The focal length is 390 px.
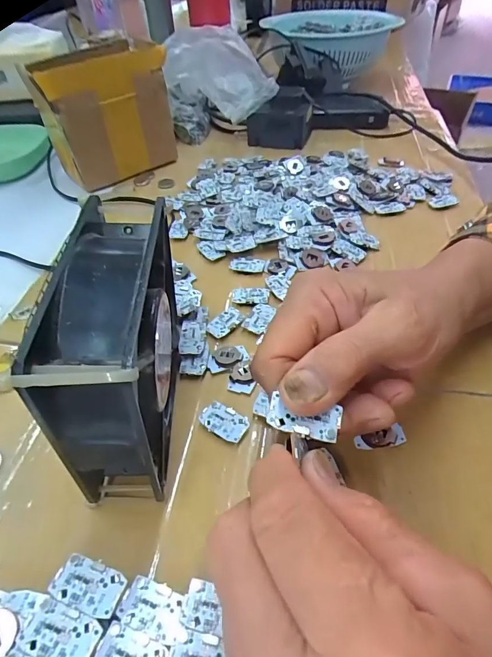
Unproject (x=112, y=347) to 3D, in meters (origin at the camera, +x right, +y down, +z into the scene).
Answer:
(-0.051, 0.007, 0.149)

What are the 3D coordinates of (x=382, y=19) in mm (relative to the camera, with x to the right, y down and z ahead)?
(221, -500, 624)

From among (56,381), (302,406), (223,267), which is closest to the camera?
(56,381)

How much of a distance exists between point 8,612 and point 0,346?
0.623 ft

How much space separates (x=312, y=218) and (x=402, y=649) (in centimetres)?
33.5

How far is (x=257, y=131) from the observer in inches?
19.81

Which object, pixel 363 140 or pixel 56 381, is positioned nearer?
pixel 56 381

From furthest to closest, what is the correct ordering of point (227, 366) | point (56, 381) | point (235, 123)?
point (235, 123) > point (227, 366) > point (56, 381)

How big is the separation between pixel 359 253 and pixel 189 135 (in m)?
0.33

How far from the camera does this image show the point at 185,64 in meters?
0.49

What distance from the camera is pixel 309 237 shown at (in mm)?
354

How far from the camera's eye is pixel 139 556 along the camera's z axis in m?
0.20

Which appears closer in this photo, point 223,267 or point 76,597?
point 76,597

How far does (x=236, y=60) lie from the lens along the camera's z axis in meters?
0.49

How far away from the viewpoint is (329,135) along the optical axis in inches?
21.40

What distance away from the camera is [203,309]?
0.30 meters

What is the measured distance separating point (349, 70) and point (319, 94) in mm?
99

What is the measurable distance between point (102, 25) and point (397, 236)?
0.54 meters

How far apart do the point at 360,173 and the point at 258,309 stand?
246 millimetres

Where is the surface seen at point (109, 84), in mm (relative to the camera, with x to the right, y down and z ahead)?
(-144, -259, 406)

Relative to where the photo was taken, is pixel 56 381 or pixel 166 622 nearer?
pixel 56 381

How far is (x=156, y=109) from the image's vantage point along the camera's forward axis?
43.8cm

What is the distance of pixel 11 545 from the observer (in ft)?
0.67
